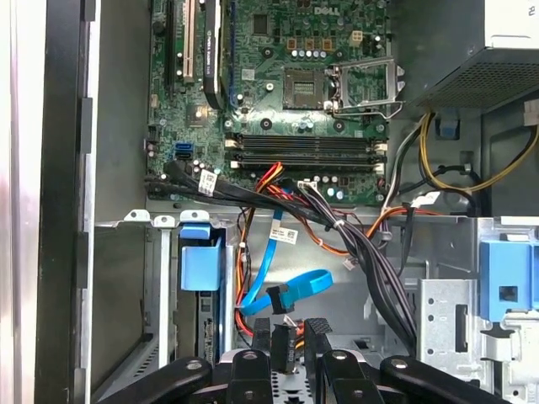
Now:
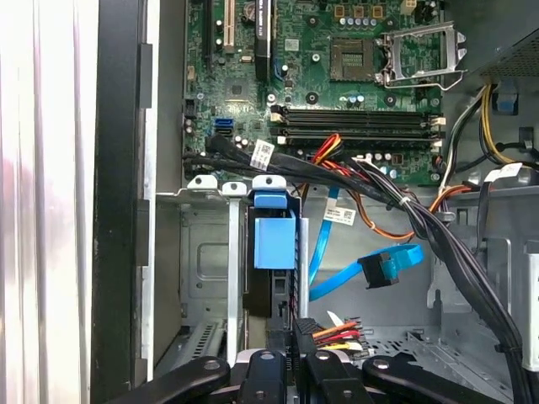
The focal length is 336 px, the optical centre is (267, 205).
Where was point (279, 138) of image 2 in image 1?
[232, 163]
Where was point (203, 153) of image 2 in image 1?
[163, 176]
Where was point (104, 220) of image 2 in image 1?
[47, 250]
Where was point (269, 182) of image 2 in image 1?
[194, 215]
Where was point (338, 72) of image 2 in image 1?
[290, 100]
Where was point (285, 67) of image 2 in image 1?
[240, 96]
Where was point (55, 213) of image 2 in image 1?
[30, 228]
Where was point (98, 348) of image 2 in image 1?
[42, 359]
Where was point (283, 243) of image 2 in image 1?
[207, 269]
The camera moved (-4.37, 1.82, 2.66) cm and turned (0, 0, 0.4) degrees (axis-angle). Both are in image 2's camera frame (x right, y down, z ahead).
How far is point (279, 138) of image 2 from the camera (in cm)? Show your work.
Match in image 1: (232, 163)
Lens distortion: small
Corrected for the turn = (232, 163) rotated by (0, 0, -0.4) degrees = (232, 163)
Shift in x = 232 - 279 = -47 px
Pixels from centre = 232 - 267 = -35 px
Depth = (focal length * move right - pixels from centre * move ahead) / shift = (336 * (-4.37) - (-35) * 2.66) / (-47) = (-1468.32 - (-93.1)) / (-47) = -1375.22 / (-47) = 29.3 cm
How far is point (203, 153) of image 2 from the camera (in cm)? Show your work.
Match in image 1: (163, 176)
Lens distortion: small
Corrected for the turn = (163, 176) rotated by (0, 0, -0.4) degrees = (163, 177)
Shift in x = 163 - 203 = -40 px
Pixels from centre = 163 - 267 = -104 px
Depth = (focal length * move right - pixels from centre * move ahead) / shift = (336 * (-4.37) - (-104) * 2.66) / (-40) = (-1468.32 - (-276.64)) / (-40) = -1191.68 / (-40) = 29.8 cm
